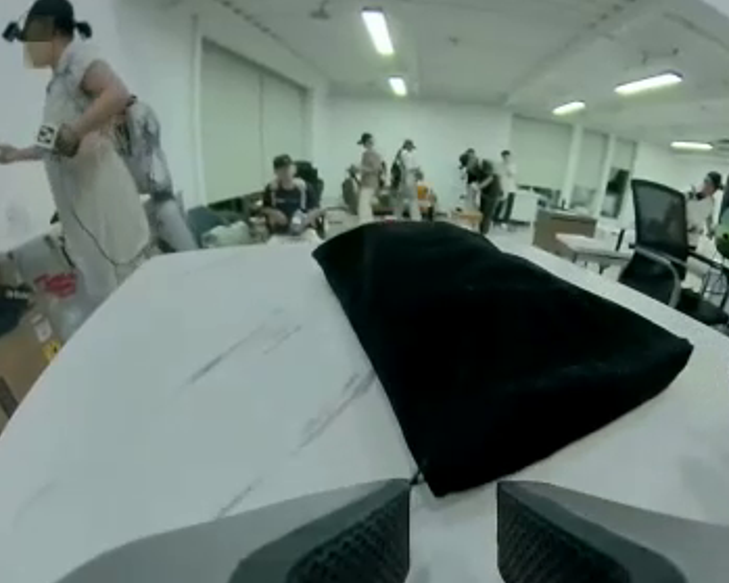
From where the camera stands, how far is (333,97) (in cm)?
586.3

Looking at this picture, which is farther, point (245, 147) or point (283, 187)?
point (245, 147)

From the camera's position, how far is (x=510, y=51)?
3436 mm

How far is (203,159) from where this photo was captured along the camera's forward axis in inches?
134.16

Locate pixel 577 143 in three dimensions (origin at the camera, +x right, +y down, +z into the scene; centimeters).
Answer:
(386.7, -301.2, 490.0)

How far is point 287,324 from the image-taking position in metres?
0.301

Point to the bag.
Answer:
(494, 343)

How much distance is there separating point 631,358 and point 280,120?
5877 mm

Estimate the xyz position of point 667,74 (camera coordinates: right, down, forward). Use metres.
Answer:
(2.958, -2.503, 2.028)

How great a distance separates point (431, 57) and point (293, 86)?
2410 mm

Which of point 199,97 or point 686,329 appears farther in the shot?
point 199,97

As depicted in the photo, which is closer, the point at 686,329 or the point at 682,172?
the point at 686,329

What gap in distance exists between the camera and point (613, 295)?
34.7cm

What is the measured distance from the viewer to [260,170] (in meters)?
4.665

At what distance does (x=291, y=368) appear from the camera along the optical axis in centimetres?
23.7

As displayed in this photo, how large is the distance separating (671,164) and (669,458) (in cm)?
725.5

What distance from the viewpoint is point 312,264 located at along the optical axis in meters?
0.464

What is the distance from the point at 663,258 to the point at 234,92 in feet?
15.148
